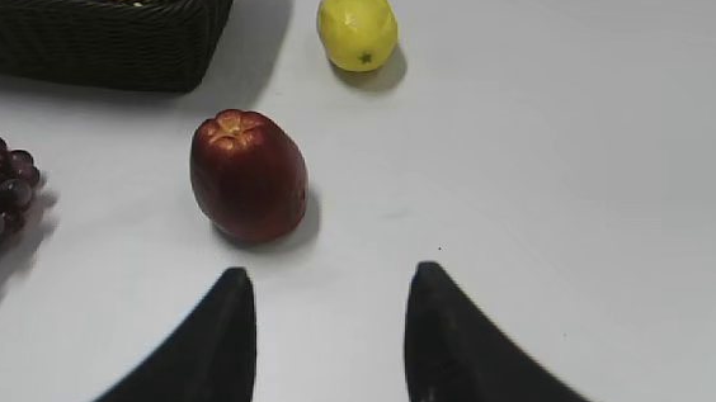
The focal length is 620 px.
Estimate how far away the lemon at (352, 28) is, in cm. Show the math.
Actual span ≈ 6.0 cm
Edges: (320, 40), (393, 15)
Apparent span = √((393 - 320)² + (40 - 15)²) = 77 px
Distance from the camera = focal length × actual span / apparent span = 620 × 6.0 / 77 = 48.3 cm
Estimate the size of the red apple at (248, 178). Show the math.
Actual span ≈ 8.6 cm
Edges: (248, 112), (248, 245)
Apparent span = 245 - 112 = 133 px
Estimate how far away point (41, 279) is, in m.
0.418
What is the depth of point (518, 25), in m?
0.522
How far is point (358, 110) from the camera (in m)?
0.482
